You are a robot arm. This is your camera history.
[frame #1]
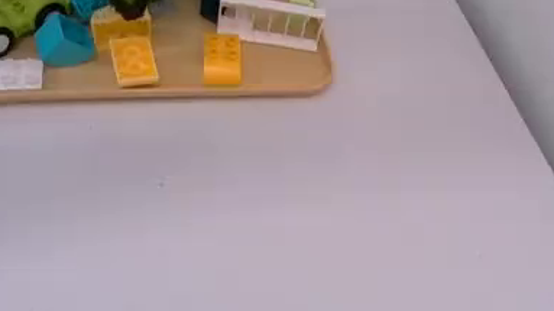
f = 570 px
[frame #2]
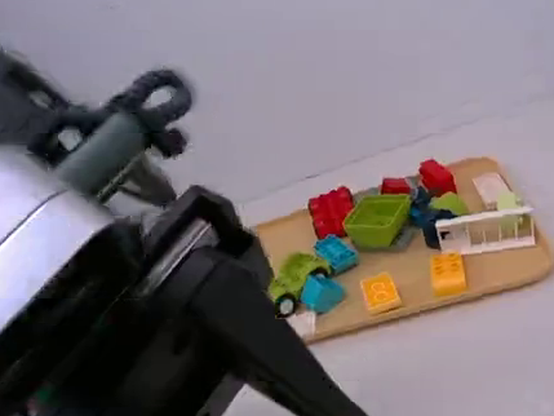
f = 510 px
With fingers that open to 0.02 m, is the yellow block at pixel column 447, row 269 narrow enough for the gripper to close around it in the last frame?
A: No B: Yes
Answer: A: No
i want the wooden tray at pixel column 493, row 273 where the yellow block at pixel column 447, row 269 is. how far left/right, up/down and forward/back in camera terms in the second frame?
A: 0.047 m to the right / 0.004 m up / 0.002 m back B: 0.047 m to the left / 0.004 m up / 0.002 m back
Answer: B: 0.047 m to the left / 0.004 m up / 0.002 m back
